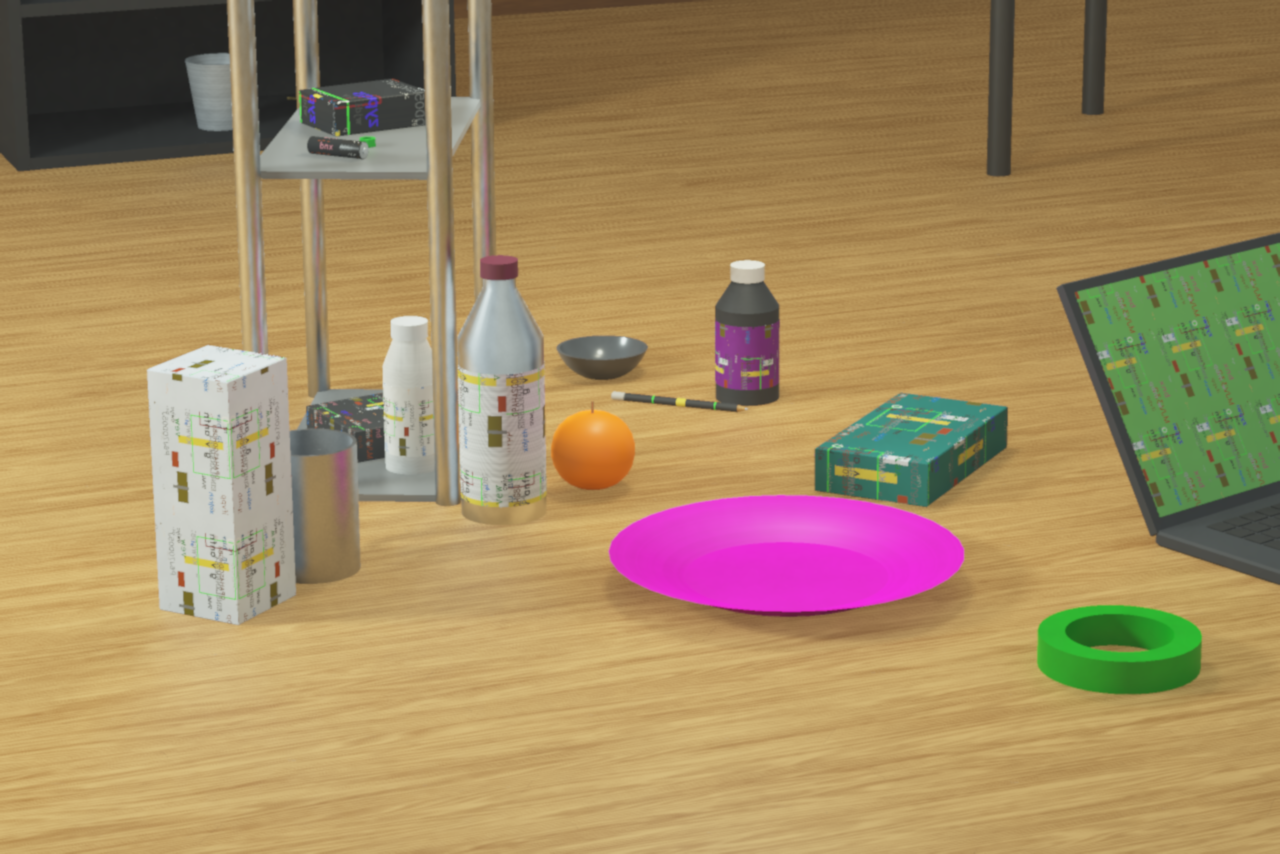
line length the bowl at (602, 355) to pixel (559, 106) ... 1.21m
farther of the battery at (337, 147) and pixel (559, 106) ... pixel (559, 106)
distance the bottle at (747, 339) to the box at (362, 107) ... 0.41m
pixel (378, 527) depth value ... 2.62m
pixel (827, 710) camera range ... 2.24m
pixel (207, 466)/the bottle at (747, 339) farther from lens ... the bottle at (747, 339)
